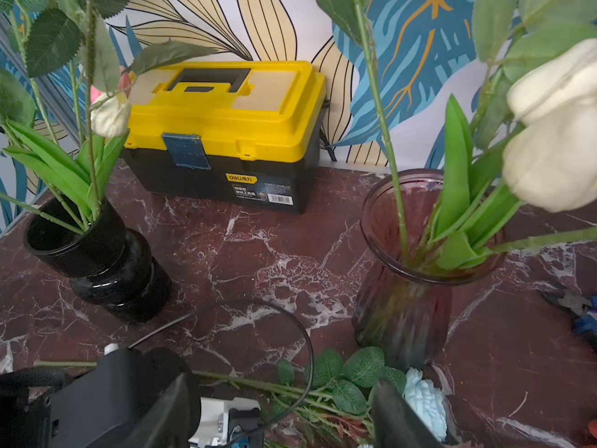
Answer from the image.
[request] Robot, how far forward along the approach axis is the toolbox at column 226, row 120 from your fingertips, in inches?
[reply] 14.5 in.
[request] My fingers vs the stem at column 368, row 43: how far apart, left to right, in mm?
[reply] Right 63 mm.
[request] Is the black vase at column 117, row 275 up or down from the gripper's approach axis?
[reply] Down.
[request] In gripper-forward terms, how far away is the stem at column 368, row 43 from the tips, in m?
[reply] 0.186 m.
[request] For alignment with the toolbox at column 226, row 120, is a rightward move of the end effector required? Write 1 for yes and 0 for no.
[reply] 0
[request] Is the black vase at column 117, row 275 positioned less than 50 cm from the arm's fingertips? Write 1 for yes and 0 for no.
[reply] 1
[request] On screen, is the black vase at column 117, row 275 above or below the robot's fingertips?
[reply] Above.
